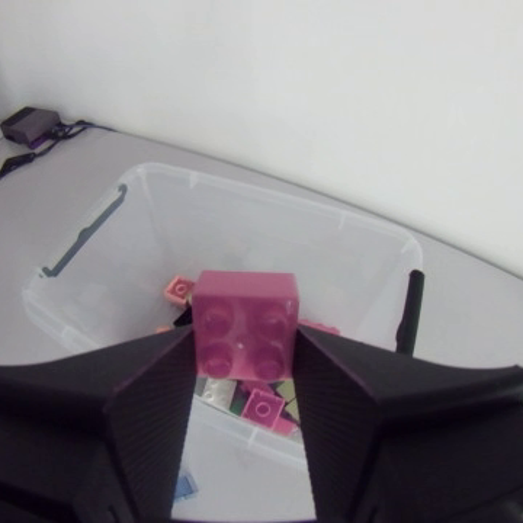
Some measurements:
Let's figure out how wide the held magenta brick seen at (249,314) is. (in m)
0.031 m
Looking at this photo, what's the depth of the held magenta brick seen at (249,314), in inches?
3.7 in
